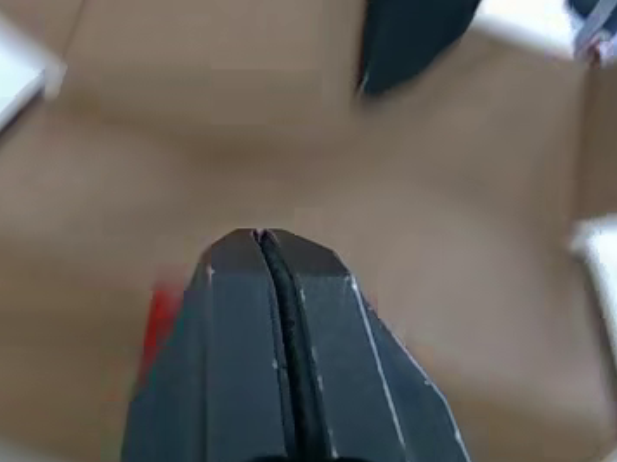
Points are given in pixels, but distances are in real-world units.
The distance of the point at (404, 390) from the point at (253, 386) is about 1.4 cm.
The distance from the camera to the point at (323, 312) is 6.9 cm.
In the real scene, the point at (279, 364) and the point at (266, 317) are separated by 0.6 cm, point to point.
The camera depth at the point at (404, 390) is 6.5 cm.
